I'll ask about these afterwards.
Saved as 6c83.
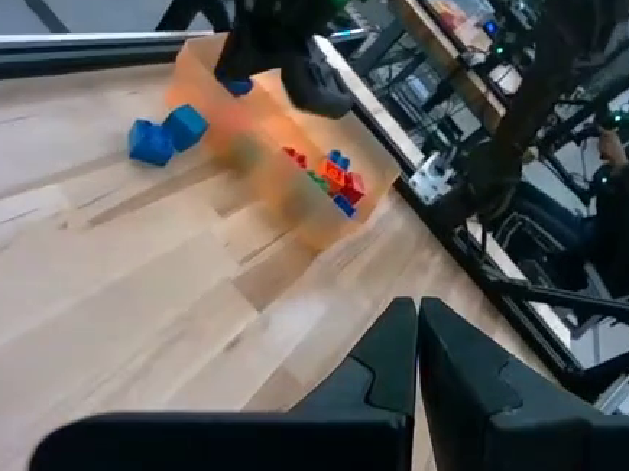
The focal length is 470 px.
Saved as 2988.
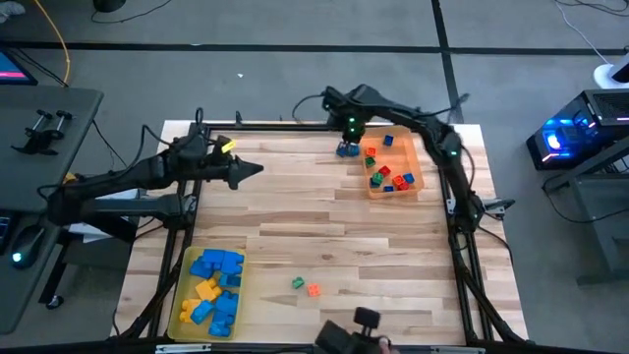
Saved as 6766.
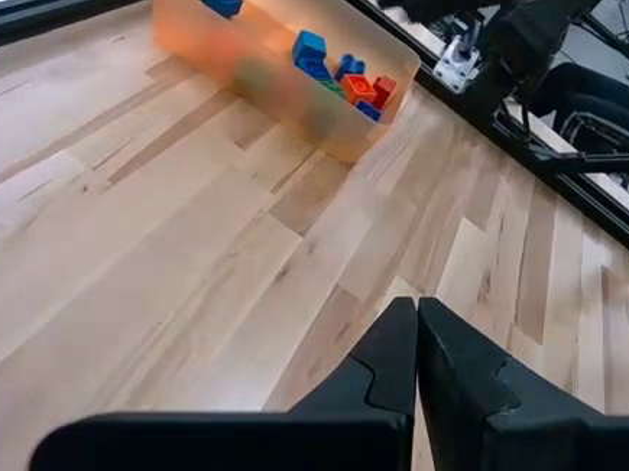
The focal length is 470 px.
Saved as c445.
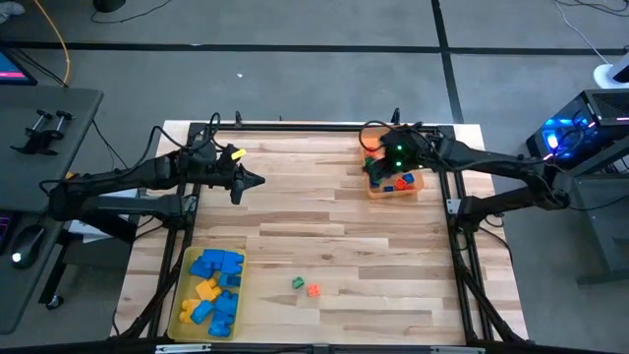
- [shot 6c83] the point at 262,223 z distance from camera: 495 mm
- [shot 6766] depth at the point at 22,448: 254 mm
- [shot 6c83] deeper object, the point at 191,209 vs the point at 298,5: the point at 191,209
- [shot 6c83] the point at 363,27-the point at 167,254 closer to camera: the point at 167,254
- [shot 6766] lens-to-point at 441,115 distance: 643 mm
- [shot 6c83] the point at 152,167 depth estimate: 446 mm
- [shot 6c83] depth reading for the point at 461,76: 1593 mm
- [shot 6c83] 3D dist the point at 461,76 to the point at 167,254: 1468 mm
